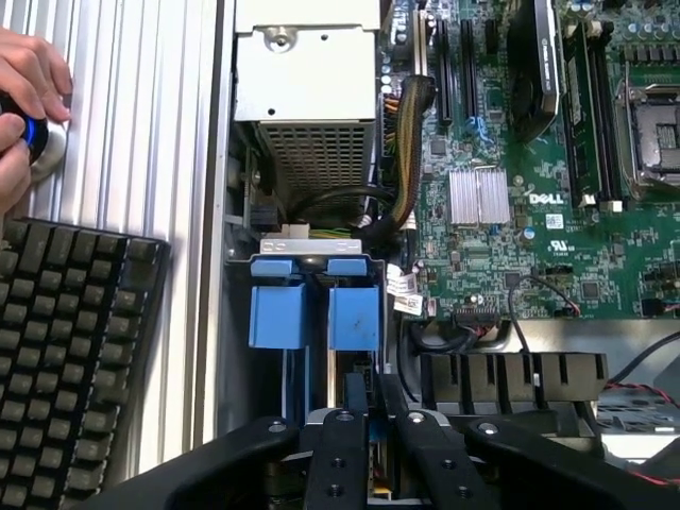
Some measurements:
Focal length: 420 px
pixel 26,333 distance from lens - 30.9 centimetres
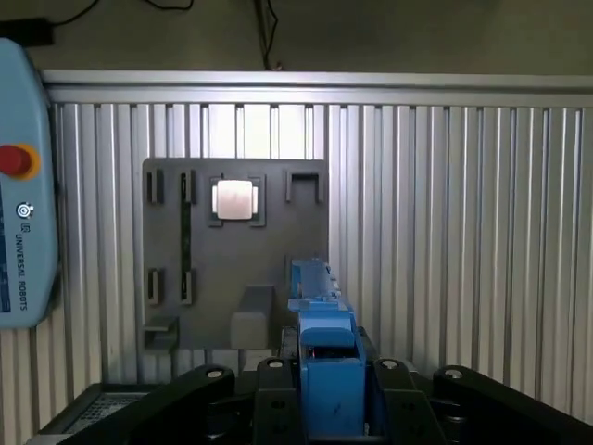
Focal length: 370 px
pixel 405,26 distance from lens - 121.2 centimetres
